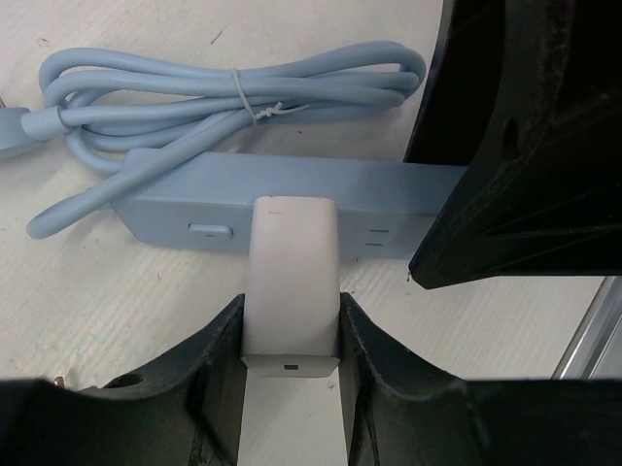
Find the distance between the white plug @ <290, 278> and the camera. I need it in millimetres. 132 millimetres.
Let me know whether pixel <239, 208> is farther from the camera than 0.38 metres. Nope.
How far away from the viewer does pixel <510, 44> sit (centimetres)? 7.1 centimetres.
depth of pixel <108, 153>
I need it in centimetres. 18.4 centimetres.
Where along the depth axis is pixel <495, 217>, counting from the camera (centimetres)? 11.3 centimetres.
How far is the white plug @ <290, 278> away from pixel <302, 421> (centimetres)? 10.7 centimetres.
